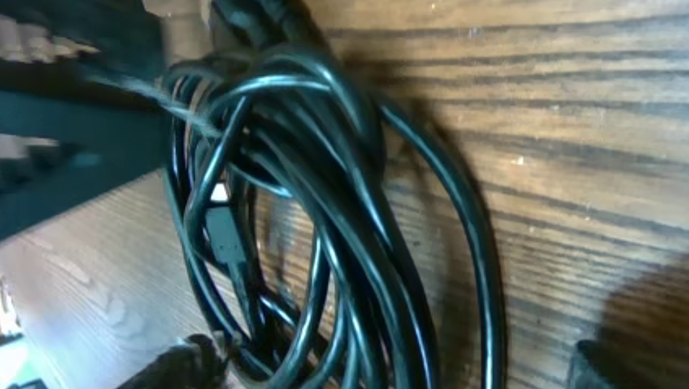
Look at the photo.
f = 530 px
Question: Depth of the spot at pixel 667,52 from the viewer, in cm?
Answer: About 7.3 centimetres

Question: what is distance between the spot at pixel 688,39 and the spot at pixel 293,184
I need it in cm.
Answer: About 7.9 centimetres

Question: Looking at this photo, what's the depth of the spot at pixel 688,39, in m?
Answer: About 0.071 metres

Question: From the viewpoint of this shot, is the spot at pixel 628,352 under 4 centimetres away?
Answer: No

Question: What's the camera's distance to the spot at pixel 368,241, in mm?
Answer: About 106 millimetres

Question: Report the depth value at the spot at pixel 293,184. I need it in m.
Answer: About 0.117 metres

